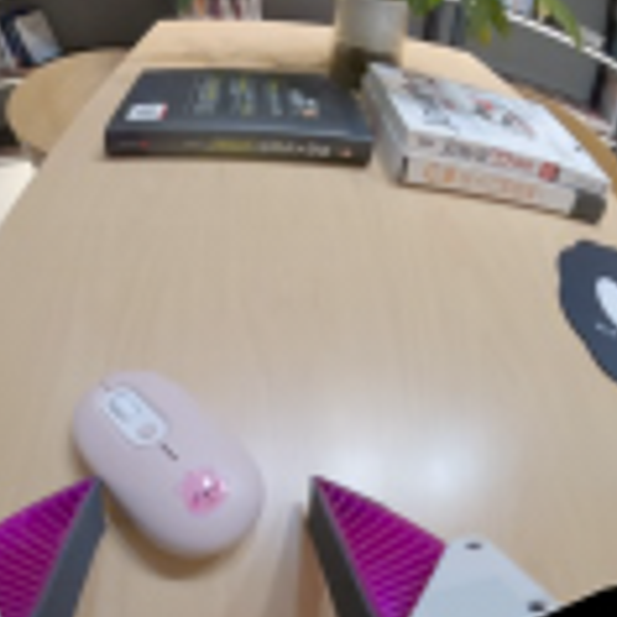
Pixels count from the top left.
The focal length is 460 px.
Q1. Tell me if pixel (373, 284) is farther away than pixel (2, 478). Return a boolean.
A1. true

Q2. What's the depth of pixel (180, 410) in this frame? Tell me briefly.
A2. The estimated depth of pixel (180, 410) from the camera is 18.9 centimeters.

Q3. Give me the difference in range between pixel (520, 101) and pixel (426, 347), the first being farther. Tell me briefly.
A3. Taking pixel (426, 347) as the reference, pixel (520, 101) is farther away by 24.3 centimeters.

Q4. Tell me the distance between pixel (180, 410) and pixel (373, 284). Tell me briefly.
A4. Measured in 3D, the distance from pixel (180, 410) to pixel (373, 284) is 16.8 centimeters.

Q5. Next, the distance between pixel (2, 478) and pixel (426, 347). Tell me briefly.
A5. Between pixel (2, 478) and pixel (426, 347), the distance is 25.2 centimeters.

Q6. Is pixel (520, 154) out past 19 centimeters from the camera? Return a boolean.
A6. true

